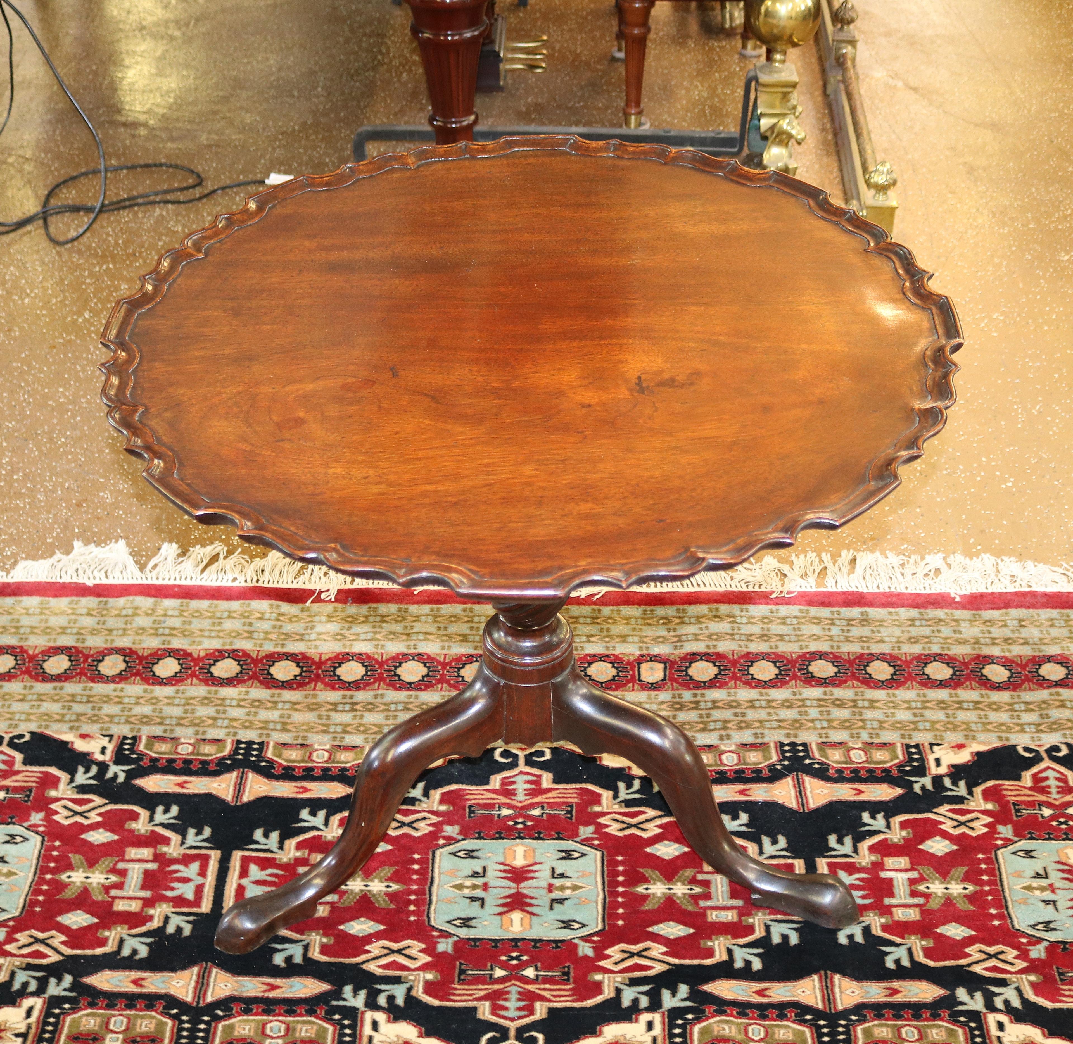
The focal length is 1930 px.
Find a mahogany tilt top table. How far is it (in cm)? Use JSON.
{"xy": [528, 421], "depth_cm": 183.3}
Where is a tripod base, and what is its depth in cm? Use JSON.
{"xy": [532, 715], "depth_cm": 215.5}
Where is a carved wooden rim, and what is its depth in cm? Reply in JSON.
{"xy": [460, 573], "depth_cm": 168.9}
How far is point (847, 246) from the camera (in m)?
2.052
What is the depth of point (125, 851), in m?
2.257
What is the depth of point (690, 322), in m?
1.949
